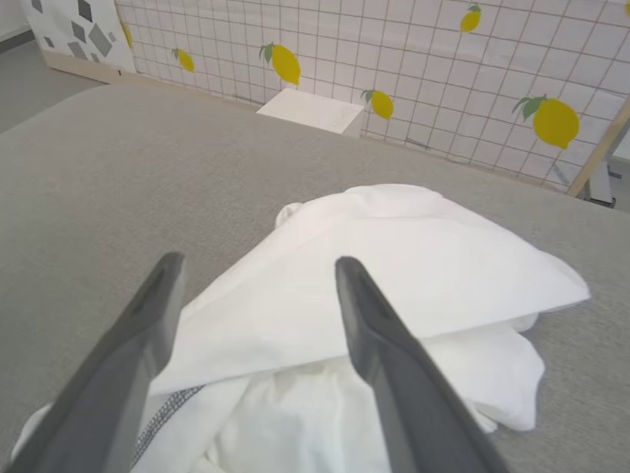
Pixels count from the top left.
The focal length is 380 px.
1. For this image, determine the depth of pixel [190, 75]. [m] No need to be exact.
Roughly 1.09 metres.
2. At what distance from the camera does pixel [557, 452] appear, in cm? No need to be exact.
Roughly 22 centimetres.
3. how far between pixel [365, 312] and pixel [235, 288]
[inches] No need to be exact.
Roughly 5 inches.
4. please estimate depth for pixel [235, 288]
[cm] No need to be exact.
Roughly 21 centimetres.
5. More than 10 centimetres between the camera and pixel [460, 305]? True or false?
True.
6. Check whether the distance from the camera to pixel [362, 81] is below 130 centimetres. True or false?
True.
